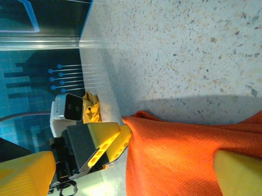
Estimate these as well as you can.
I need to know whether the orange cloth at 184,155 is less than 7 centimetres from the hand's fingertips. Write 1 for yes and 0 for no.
1

